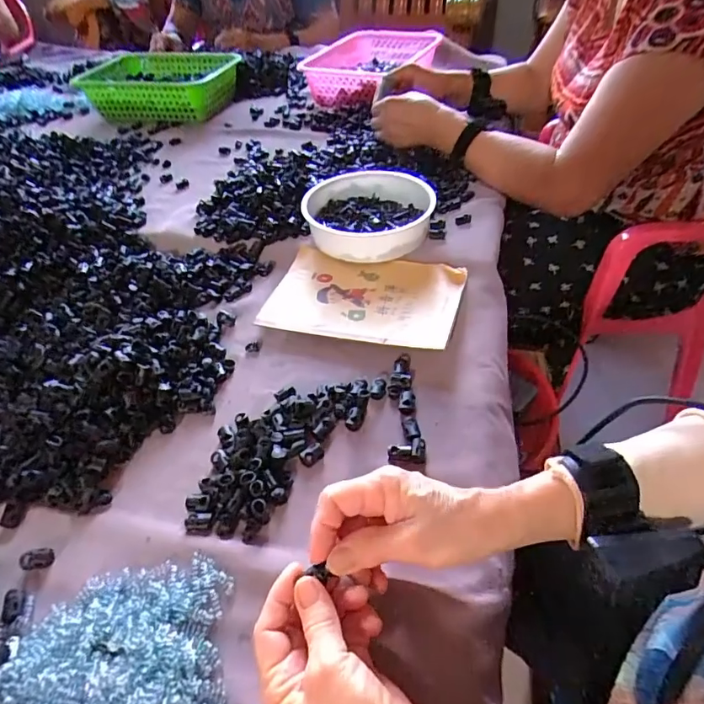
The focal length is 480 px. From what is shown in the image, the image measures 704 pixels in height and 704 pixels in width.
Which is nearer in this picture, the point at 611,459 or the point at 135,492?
the point at 611,459

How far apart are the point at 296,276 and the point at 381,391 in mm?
205

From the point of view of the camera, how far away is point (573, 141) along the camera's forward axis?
2.078ft

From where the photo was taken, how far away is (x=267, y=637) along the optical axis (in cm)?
27.9

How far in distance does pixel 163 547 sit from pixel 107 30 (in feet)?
8.151

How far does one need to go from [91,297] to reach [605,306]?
29.04 inches

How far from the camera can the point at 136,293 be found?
21.80 inches

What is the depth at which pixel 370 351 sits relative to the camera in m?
0.486

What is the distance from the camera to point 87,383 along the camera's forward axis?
1.403 feet

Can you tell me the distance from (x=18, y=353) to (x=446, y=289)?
1.487 feet

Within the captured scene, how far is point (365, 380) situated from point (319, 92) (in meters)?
0.766

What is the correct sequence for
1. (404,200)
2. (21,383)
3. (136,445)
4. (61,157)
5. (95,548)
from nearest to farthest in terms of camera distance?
(95,548) < (136,445) < (21,383) < (404,200) < (61,157)

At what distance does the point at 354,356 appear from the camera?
487 mm

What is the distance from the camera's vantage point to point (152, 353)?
0.466 metres

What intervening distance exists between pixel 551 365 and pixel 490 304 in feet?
1.104

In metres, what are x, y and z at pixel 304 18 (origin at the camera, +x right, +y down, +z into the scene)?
(-0.141, -0.989, 1.431)

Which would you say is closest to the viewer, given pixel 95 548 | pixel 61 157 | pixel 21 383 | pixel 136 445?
pixel 95 548

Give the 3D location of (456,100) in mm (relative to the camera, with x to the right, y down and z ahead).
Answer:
(196, -471, 904)

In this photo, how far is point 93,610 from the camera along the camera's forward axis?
1.055ft

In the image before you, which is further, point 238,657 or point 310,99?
point 310,99

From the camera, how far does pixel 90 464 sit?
1.314 ft

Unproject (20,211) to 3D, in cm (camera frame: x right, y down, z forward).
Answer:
(-41.0, -17.3, 59.7)

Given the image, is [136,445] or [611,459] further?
[136,445]
